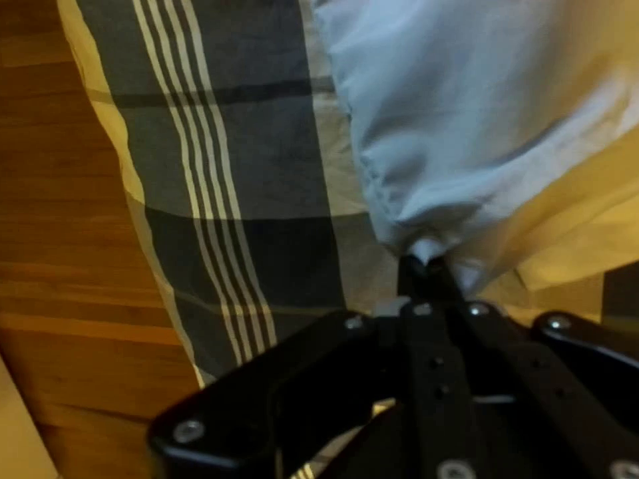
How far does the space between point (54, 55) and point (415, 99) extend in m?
1.217

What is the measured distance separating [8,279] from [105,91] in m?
1.479

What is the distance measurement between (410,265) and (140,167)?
10.26 inches

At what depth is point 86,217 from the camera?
4.348 feet

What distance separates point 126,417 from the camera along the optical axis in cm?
171.4

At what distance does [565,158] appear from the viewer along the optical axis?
0.151 m

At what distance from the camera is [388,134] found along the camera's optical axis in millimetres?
169

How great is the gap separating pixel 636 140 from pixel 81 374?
183.1 cm

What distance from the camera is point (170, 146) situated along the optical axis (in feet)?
1.091

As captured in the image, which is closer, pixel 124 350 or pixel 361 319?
pixel 361 319

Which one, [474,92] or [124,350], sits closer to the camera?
[474,92]

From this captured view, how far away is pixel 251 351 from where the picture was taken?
39.6 centimetres

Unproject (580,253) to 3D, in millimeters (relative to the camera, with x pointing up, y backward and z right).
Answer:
(-8, -268, 145)

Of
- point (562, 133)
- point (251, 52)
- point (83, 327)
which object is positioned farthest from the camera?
point (83, 327)

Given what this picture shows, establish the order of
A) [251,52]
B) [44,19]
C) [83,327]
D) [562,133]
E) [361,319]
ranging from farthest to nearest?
[83,327], [44,19], [251,52], [562,133], [361,319]

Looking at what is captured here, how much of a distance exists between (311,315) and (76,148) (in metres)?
1.096

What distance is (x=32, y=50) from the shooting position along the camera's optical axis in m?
1.146

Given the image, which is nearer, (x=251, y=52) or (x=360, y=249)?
(x=251, y=52)

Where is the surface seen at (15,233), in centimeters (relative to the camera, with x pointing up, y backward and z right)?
(1.8, -143.9, -88.1)

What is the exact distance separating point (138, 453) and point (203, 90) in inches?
10.11

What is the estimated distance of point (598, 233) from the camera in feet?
0.836

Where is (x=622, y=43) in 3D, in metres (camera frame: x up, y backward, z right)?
(0.059, -0.145, 0.091)

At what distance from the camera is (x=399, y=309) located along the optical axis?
0.445 ft
